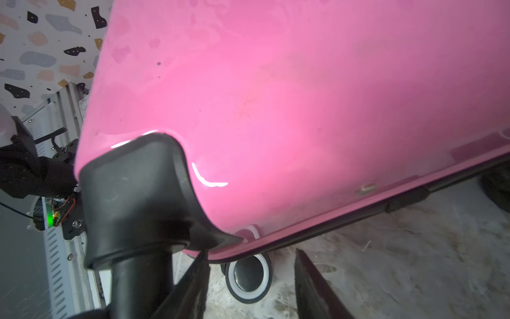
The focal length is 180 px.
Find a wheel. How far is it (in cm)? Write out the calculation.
Position in the image: (248, 277)
Edges: (227, 286), (272, 273)
Apparent size = √((272 − 227)² + (286 − 273)²) = 47 px
Actual size ≈ 6.1 cm
Distance from the camera = focal length × actual size / apparent size = 180 × 6.1 / 47 = 23.4 cm
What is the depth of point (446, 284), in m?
0.200
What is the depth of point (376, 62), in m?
0.081
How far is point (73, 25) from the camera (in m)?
0.434
